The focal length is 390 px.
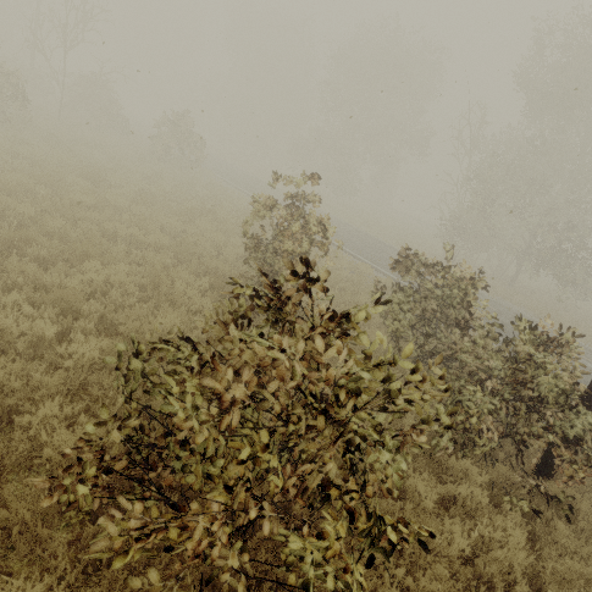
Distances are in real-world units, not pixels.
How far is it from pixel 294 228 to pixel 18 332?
4.33 m

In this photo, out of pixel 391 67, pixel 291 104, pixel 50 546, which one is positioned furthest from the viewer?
pixel 291 104

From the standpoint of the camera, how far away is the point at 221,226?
13.4 meters

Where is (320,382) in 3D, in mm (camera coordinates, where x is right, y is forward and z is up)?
(158, 2437, -529)

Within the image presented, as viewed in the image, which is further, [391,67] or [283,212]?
[391,67]

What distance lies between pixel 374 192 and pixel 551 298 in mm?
26333

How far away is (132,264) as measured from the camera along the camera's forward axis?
9.07m

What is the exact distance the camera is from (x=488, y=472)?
573cm

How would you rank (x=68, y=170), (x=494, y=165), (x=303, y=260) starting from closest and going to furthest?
(x=303, y=260) → (x=68, y=170) → (x=494, y=165)

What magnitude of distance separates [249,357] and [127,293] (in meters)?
6.19

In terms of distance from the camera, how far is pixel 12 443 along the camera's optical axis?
13.2ft

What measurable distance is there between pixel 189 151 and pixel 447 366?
22.0 metres

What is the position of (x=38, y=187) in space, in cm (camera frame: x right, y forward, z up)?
(-689, 1089, 296)

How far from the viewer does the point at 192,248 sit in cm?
1077

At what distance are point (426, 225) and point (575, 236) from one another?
103 ft

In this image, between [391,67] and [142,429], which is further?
[391,67]

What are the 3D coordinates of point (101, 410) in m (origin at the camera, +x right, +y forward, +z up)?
(-1.40, 2.98, -0.82)

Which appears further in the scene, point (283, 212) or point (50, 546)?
point (283, 212)

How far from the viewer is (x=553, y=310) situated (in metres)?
20.9

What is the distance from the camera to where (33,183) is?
1082cm

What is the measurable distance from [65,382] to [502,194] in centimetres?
2532

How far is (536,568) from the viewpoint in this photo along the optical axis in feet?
15.2
